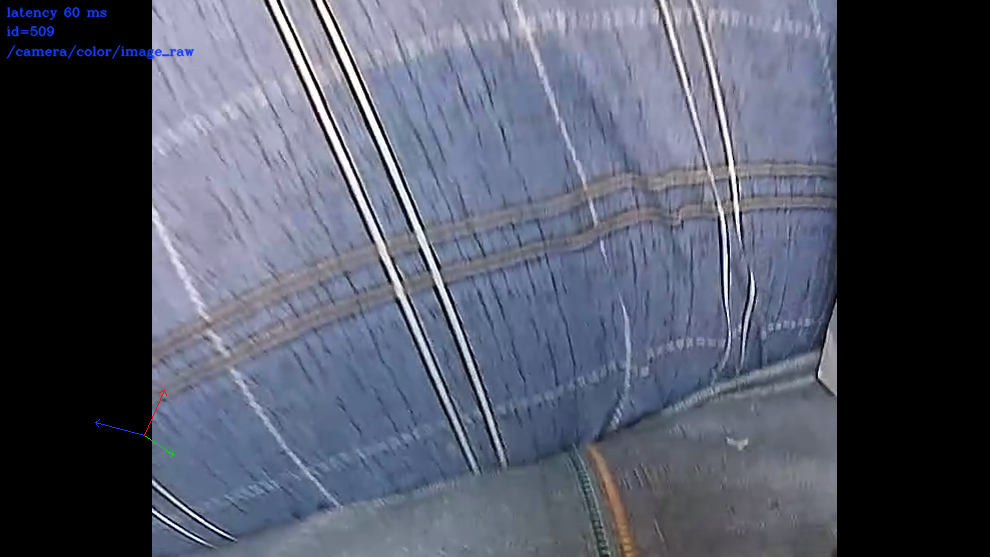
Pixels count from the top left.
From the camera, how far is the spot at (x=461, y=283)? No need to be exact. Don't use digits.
twenty-four centimetres
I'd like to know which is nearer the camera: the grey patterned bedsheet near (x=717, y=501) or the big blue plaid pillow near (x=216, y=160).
the big blue plaid pillow
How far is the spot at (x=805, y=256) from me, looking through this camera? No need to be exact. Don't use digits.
twenty-eight centimetres
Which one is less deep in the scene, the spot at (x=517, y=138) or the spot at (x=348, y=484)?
the spot at (x=517, y=138)
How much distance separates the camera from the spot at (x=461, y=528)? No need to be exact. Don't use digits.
twenty-six centimetres
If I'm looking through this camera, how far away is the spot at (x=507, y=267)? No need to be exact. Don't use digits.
twenty-four centimetres
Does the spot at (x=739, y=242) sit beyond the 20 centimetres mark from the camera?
yes
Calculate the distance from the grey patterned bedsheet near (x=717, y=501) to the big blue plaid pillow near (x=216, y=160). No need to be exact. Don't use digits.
twenty-five centimetres
